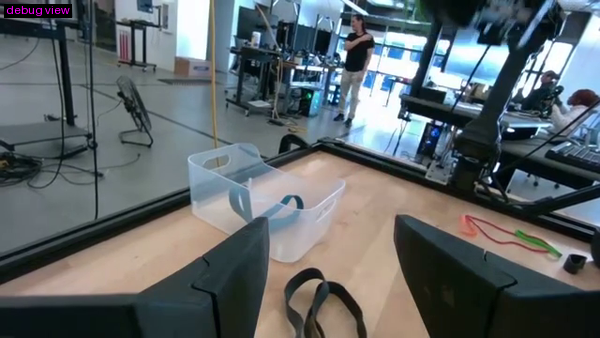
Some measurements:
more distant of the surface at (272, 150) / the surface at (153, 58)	the surface at (153, 58)
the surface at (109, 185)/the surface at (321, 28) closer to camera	the surface at (109, 185)
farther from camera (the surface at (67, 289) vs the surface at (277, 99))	the surface at (277, 99)
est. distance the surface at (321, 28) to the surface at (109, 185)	3.51 metres
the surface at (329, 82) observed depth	4.77 metres
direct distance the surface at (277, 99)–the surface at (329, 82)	0.89 metres
